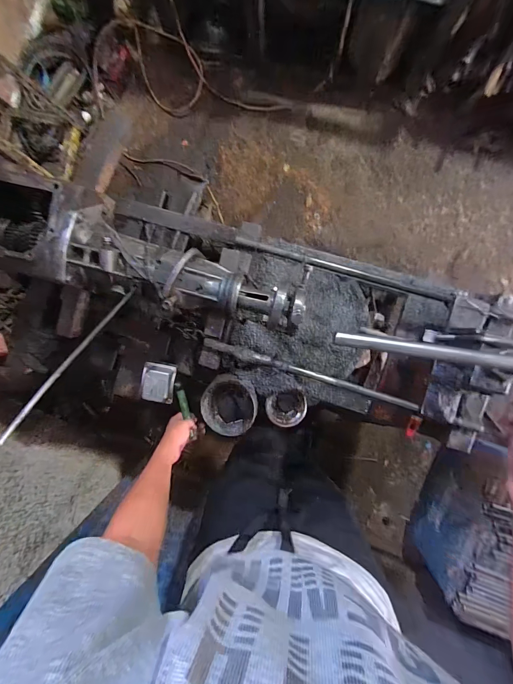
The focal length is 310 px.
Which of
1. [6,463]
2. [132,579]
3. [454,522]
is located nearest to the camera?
[132,579]

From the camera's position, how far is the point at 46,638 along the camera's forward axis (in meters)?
0.250

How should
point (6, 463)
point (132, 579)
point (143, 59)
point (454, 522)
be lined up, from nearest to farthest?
point (132, 579) < point (6, 463) < point (454, 522) < point (143, 59)

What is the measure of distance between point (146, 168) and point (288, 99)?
64.0cm

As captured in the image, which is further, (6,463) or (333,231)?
(333,231)

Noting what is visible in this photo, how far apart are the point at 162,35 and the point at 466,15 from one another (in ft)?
3.407

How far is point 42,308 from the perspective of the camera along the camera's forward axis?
0.684m

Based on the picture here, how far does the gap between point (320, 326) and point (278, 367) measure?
0.523m

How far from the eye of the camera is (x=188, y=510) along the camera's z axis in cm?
109.3

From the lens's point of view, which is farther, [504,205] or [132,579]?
[504,205]

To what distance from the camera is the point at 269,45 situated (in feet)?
3.853

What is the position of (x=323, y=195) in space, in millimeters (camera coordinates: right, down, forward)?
(255, -585, 1271)

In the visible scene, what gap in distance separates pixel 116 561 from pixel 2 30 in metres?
1.770

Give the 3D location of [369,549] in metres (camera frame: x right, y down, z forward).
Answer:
(0.432, 0.820, 1.284)

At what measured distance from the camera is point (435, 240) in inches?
50.39

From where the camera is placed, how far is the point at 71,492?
0.990 metres

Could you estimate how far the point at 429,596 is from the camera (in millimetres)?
1151

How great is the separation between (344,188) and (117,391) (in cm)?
117.8

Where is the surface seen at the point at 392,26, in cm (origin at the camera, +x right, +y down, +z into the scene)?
(42.7, -101.9, 105.0)

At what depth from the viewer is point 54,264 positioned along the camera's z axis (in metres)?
0.508

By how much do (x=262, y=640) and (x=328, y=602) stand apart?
4.55 inches

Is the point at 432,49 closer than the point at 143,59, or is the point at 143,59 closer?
the point at 432,49

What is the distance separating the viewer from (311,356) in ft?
3.561
